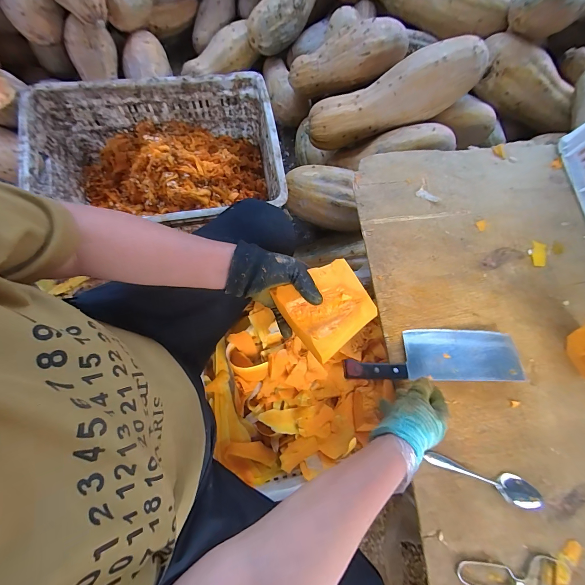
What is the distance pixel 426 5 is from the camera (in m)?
0.73

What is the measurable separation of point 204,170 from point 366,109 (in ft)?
1.31

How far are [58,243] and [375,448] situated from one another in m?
0.37

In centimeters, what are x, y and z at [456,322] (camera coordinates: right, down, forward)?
(27.4, 5.0, 48.9)

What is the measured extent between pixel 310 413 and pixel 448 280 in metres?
0.35

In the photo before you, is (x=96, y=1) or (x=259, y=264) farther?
(x=96, y=1)

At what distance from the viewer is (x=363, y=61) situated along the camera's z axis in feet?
2.29

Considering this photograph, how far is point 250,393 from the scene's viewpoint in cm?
52.9

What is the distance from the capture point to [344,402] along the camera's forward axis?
56.7cm

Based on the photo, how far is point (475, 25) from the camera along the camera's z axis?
703mm

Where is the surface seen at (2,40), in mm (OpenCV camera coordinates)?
(-709, -615, 715)

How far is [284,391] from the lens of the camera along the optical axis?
55.2cm

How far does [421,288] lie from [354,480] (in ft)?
1.08

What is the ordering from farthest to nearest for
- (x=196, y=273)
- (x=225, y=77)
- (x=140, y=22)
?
(x=140, y=22) > (x=225, y=77) > (x=196, y=273)

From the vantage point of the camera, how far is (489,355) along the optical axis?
0.46 m

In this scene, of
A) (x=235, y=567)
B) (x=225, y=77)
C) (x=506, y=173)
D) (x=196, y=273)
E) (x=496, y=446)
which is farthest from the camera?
(x=225, y=77)

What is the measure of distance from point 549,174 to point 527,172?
0.133 feet

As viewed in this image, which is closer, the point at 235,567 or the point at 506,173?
the point at 235,567

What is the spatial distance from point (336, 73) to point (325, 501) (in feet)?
2.84

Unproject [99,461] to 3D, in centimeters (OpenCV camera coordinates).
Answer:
(-12.4, 10.9, 18.9)

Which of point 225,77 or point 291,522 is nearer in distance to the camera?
point 291,522

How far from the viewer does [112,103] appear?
0.65 metres

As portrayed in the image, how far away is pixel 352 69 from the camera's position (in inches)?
27.97
